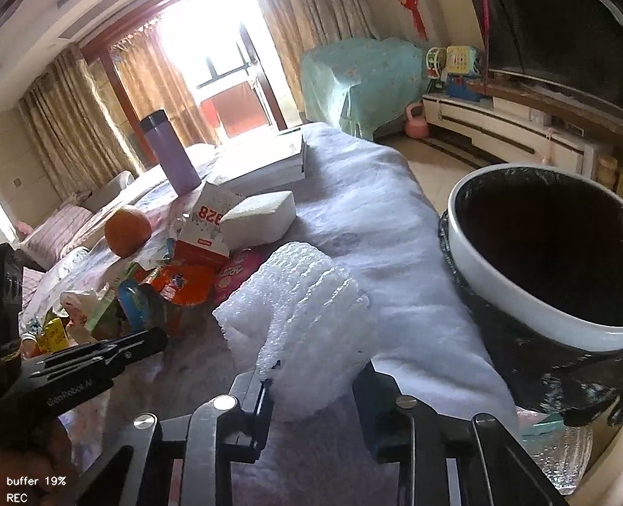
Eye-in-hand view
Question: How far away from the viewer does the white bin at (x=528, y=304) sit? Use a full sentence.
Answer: The estimated depth of the white bin at (x=528, y=304) from the camera is 0.10 m.

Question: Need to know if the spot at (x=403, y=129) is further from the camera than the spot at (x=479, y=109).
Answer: Yes.

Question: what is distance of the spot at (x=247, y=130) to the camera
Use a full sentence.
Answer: The spot at (x=247, y=130) is at a depth of 3.55 m.

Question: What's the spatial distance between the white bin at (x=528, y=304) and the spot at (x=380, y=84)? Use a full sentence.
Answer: The segment joining the white bin at (x=528, y=304) and the spot at (x=380, y=84) has a length of 1.81 m.

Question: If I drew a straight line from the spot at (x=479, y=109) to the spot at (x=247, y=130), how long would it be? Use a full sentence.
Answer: The distance separating the spot at (x=479, y=109) and the spot at (x=247, y=130) is roughly 3.20 m.

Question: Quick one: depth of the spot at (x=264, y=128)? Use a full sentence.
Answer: By my estimate, the spot at (x=264, y=128) is 3.43 m from the camera.

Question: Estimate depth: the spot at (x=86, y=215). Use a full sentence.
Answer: The z-distance from the camera to the spot at (x=86, y=215) is 1.88 m.

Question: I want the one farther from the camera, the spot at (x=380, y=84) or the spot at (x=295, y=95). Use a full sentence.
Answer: Ranking the spot at (x=380, y=84) and the spot at (x=295, y=95) by depth, the farther comes out as the spot at (x=295, y=95).

